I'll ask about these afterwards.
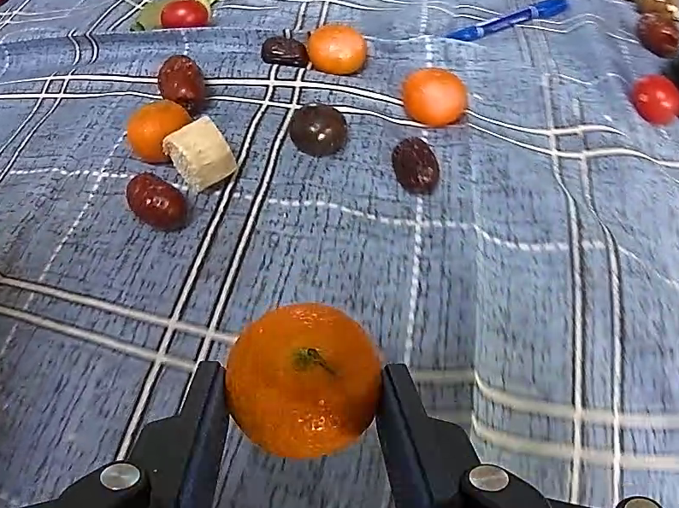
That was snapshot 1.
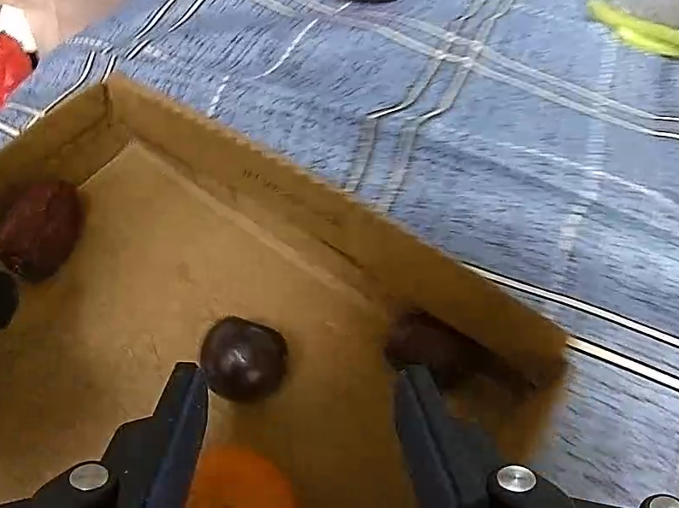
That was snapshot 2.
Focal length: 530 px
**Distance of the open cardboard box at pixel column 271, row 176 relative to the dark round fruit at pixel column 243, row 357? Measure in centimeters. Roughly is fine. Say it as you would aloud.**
six centimetres

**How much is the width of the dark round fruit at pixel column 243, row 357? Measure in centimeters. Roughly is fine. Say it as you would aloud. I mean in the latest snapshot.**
three centimetres

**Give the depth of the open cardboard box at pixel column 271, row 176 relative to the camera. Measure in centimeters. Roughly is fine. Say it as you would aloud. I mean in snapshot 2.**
seventeen centimetres

